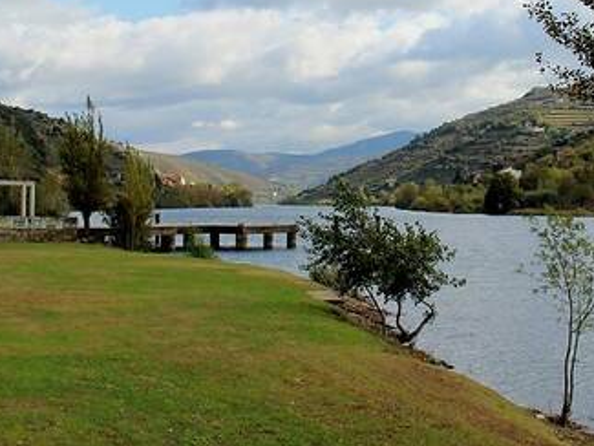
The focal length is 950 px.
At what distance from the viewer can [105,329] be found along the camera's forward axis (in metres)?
21.7

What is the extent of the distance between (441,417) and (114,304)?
13.1 meters

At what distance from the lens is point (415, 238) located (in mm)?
29292

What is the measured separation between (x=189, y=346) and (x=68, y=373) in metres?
3.86

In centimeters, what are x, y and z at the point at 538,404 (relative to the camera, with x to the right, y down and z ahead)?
(613, 461, 2420)

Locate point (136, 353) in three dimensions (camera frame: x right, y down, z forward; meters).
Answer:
(-3.05, 2.47, 18.55)

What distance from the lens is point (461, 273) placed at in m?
57.5

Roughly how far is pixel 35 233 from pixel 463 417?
50.4 meters

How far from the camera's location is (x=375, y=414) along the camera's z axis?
1525 centimetres

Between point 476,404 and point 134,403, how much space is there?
743cm

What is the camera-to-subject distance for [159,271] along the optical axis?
39277 mm

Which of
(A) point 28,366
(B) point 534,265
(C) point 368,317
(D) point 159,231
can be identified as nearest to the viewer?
(A) point 28,366

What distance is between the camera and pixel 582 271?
2472 centimetres

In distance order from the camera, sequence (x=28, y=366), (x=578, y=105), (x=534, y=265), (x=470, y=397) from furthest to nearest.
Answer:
1. (x=534, y=265)
2. (x=470, y=397)
3. (x=28, y=366)
4. (x=578, y=105)

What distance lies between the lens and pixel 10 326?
70.9 ft

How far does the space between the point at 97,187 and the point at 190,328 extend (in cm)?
4727

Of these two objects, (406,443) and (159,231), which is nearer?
(406,443)

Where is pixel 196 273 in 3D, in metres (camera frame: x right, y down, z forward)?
(-4.03, 2.01, 38.98)

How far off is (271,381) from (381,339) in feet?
33.0

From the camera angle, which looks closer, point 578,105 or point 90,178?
point 578,105

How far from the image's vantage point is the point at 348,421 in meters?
14.4

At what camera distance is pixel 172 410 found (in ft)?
46.1

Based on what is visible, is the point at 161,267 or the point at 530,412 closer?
the point at 530,412
